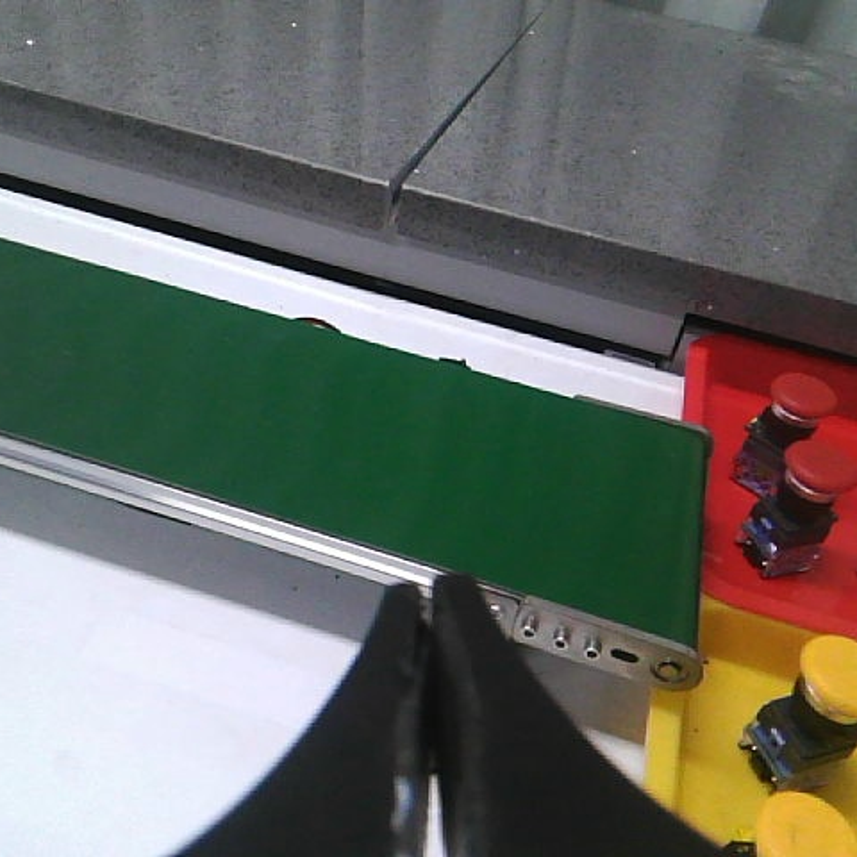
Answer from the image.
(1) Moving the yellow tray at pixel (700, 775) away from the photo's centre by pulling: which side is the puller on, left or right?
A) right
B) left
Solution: A
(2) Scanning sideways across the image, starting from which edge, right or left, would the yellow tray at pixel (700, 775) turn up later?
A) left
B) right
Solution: A
